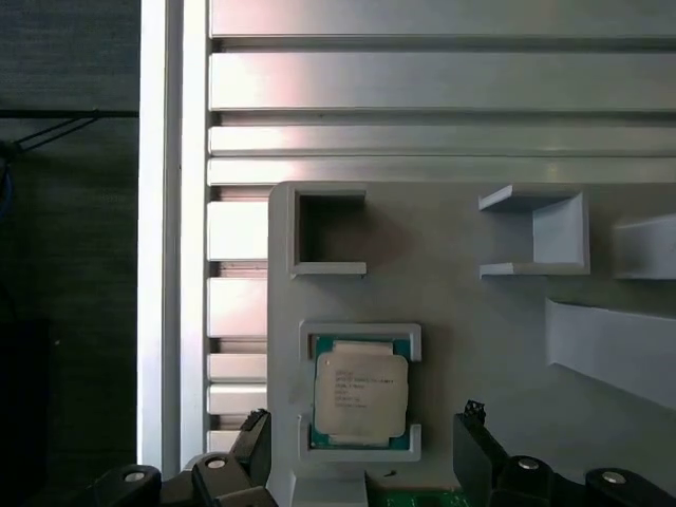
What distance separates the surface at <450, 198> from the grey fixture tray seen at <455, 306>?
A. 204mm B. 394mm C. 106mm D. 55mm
D
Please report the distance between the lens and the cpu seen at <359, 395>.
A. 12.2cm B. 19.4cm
B
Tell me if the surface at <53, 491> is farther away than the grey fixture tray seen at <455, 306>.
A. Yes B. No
A
